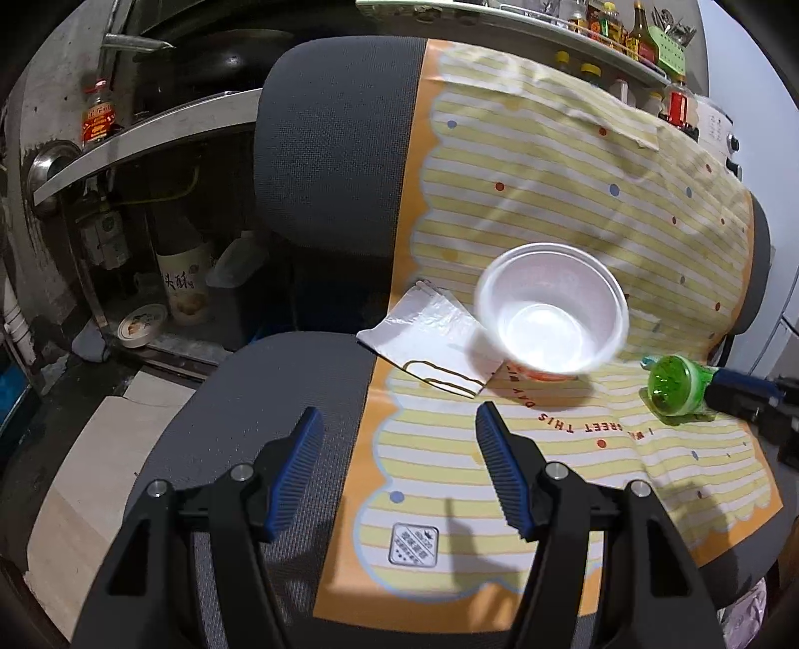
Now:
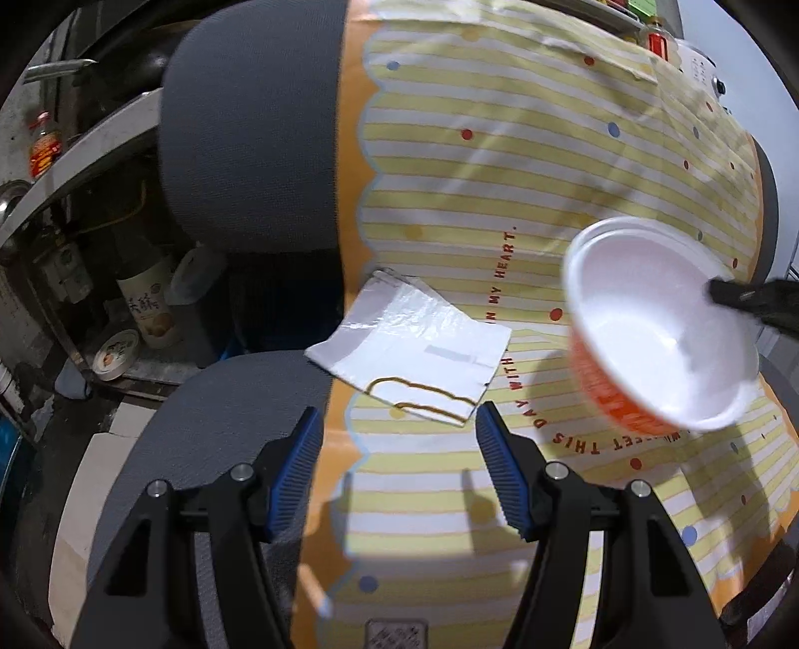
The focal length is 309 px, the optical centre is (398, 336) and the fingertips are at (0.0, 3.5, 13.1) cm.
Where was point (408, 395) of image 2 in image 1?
[434, 374]
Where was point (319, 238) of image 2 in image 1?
[379, 246]
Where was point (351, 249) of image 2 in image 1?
[401, 261]
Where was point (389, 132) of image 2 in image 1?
[442, 177]
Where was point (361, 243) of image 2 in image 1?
[410, 258]
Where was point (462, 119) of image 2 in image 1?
[497, 174]
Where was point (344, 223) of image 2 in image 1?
[399, 241]
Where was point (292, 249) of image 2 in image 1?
[355, 253]
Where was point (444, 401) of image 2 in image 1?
[460, 381]
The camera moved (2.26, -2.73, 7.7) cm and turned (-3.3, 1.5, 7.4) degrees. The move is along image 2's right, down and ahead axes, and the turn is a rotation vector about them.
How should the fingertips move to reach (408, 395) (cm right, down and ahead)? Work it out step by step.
In image 1: (434, 374)
Lens distortion: small
Corrected for the turn = (434, 374) rotated by (3.3, -1.5, -7.4) degrees = (429, 352)
Parallax in y = 352 − 395 = -43 px
Pixels from centre = 352 − 336 = 16 px
Depth = (focal length × move down − pixels from centre × move ahead) / parallax = (309 × (-2.73) − 16 × 7.7) / (-43) = (-843.57 − 123.2) / (-43) = -966.77 / (-43) = 22.5 cm
Right of the camera = (x − centre x) × depth / focal length = (408 − 398) × 22.5 / 309 = 0.7 cm
Down from the camera = (y − centre y) × depth / focal length = (395 − 336) × 22.5 / 309 = 4.3 cm
Offset = (right, down, depth) − fingertips = (0.7, 4.3, 22.5) − (0.0, 3.5, 13.1) = (0.7, 0.8, 9.4) cm
If I closed now, would that point be between the fingertips? no
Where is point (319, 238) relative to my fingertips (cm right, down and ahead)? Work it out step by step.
In image 1: (379, 246)
Lens distortion: too large to triangulate
Estimated depth ≈ 24.2 cm
Right of the camera ≈ -6.6 cm
Down from the camera ≈ -8.1 cm
Offset = (right, down, depth) − fingertips = (-6.6, -8.1, 24.2) − (0.0, 3.5, 13.1) = (-6.6, -11.6, 11.1) cm
If I closed now, would that point be between the fingertips? no
